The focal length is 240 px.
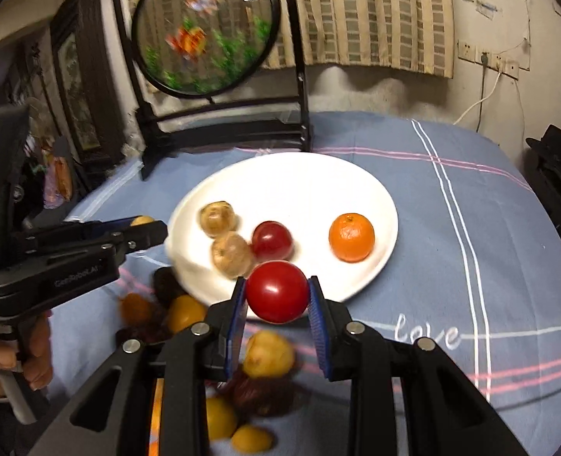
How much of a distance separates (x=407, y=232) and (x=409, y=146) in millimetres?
206

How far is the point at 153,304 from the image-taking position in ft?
0.71

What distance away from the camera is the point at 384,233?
0.722ft

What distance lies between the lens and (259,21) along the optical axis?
265mm

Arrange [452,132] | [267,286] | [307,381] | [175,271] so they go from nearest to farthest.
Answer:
[267,286] → [307,381] → [175,271] → [452,132]

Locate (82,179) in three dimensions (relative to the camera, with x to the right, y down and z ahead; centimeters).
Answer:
(-164.1, -39.2, 142.6)

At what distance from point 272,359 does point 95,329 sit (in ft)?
0.72

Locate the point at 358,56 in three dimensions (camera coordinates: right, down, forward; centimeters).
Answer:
(28.4, -62.1, 66.6)

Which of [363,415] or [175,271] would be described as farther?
[175,271]

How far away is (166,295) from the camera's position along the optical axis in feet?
0.67

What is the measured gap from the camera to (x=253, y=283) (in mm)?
108

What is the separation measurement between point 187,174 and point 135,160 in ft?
0.74

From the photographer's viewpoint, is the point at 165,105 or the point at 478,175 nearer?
the point at 478,175

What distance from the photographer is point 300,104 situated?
1.156ft

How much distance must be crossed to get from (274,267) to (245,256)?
10.6 cm

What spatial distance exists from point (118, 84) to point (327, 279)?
1669 mm

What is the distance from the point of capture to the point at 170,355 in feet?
0.20

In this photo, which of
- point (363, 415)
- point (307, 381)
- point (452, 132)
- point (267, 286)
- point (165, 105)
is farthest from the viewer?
point (165, 105)

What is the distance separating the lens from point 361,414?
0.04m

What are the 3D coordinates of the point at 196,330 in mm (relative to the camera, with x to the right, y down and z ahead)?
(-30, 37, 76)

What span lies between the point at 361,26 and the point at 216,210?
0.84 m

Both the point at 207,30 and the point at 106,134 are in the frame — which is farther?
the point at 106,134

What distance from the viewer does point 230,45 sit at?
0.30m
